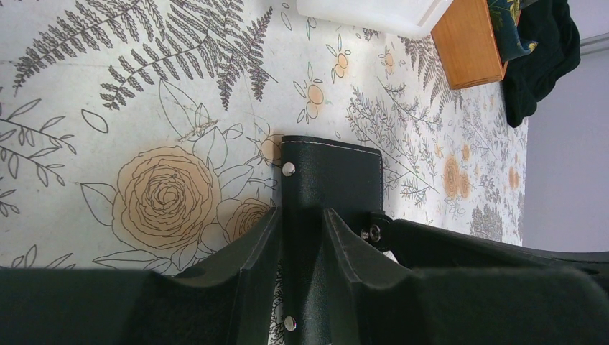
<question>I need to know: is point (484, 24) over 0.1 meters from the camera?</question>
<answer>yes</answer>
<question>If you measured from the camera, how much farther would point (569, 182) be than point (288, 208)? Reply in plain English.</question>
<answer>Looks like 0.439 meters.</answer>
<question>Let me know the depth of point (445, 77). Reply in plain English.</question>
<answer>That's 0.318 meters.</answer>
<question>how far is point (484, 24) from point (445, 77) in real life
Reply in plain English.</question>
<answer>0.061 meters or so.</answer>
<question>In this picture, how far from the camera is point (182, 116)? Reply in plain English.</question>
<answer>It's about 0.120 meters away.</answer>
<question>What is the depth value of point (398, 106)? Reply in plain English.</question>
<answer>Roughly 0.244 meters.</answer>
